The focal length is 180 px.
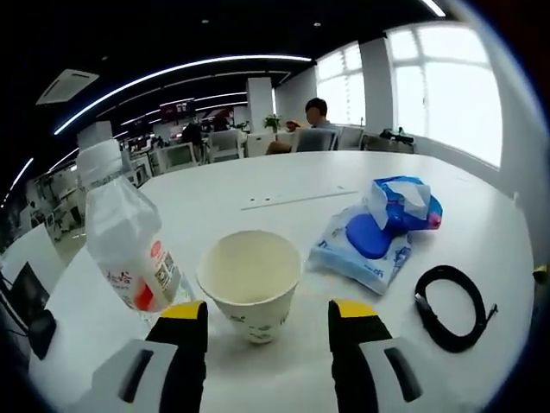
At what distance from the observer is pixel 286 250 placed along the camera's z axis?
131 mm

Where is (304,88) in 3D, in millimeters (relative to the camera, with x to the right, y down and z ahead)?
(839, -3409, 4412)

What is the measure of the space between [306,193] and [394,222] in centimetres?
24.0

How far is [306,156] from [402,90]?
2458mm

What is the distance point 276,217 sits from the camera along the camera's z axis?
0.343 meters

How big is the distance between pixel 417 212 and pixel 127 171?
314.0 cm

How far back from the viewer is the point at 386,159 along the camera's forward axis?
0.893m

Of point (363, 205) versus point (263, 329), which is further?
point (363, 205)

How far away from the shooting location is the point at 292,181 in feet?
1.767

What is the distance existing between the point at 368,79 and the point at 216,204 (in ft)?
11.146

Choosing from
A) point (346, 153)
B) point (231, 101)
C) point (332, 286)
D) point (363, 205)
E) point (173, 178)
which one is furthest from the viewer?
point (231, 101)

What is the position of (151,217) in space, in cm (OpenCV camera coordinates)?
(-7.9, 0.6, 9.7)

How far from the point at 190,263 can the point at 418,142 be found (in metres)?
2.770

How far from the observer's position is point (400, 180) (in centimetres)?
26.2

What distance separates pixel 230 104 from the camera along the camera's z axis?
489.8 centimetres

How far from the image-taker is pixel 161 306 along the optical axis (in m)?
0.094

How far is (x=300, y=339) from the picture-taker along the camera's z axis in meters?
0.133

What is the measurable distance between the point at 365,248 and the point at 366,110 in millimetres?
3301

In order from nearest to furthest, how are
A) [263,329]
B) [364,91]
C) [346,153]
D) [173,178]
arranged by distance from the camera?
[263,329]
[173,178]
[346,153]
[364,91]

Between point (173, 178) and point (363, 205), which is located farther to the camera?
point (173, 178)

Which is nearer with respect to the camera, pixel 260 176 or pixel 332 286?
pixel 332 286

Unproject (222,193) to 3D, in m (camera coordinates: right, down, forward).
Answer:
(-0.142, -0.037, 0.478)

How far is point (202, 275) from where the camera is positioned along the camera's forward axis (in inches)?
4.31
